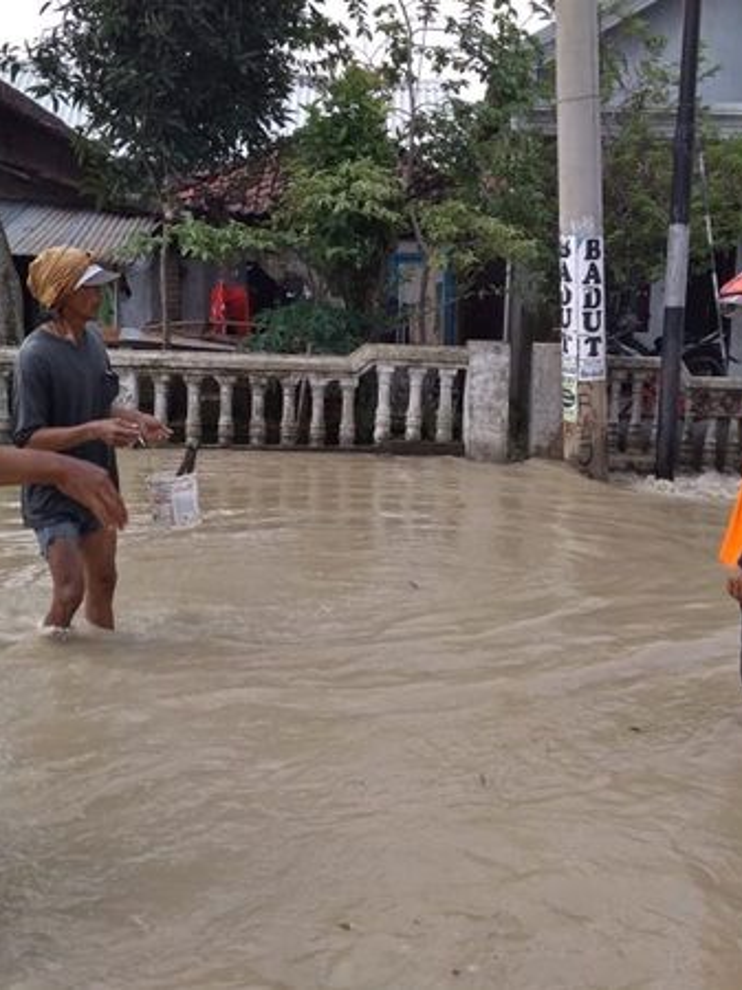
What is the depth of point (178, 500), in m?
5.227
